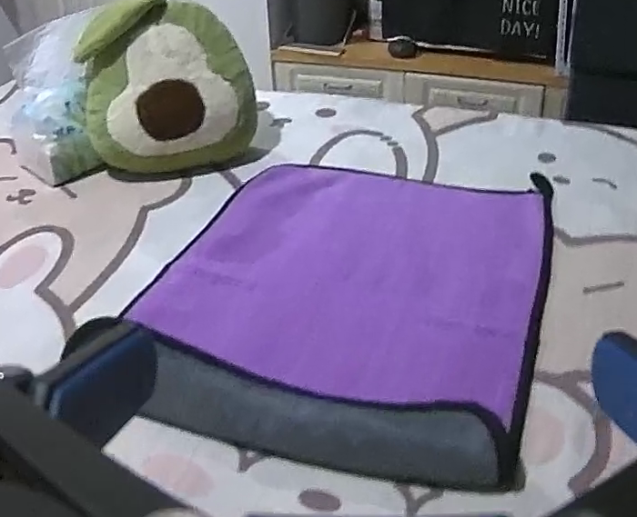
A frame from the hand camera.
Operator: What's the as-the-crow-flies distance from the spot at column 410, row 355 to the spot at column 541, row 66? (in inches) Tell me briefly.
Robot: Just about 77.8 inches.
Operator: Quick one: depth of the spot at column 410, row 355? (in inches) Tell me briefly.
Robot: It's roughly 17.9 inches from the lens.
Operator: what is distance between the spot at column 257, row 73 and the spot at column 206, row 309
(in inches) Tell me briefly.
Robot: Estimated: 83.1 inches.
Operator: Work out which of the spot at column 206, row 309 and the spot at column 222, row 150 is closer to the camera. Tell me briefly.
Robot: Looks like the spot at column 206, row 309.
